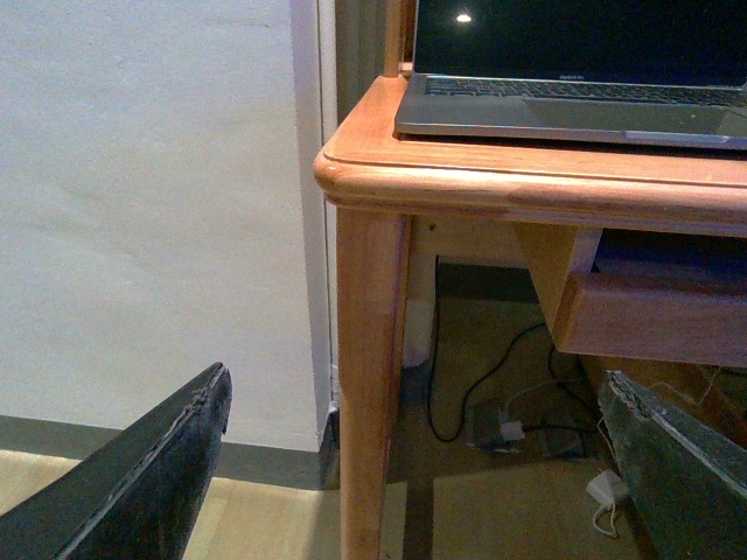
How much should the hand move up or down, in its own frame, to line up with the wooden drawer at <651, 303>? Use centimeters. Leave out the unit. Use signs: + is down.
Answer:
7.1
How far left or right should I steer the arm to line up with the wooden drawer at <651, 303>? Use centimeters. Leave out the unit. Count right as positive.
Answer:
15.1
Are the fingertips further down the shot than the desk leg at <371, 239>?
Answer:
yes
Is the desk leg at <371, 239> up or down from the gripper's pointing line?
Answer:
down
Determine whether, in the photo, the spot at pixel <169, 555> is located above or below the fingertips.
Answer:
below
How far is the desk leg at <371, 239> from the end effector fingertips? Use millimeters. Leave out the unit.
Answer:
191
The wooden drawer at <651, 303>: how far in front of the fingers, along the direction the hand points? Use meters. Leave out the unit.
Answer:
0.146
